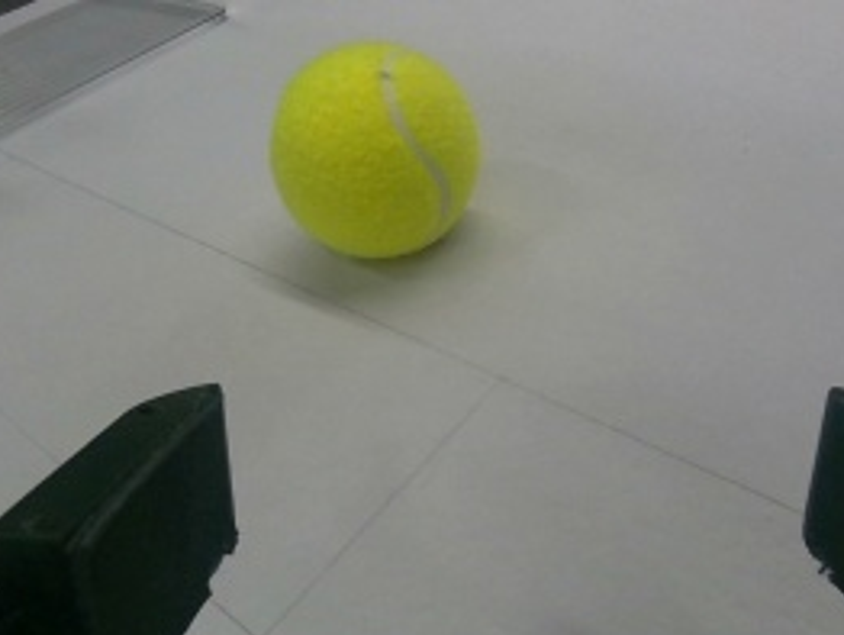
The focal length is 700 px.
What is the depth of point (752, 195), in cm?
23.8
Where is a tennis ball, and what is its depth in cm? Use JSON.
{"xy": [375, 130], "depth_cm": 19.7}
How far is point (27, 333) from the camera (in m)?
0.25
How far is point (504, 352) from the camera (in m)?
0.20
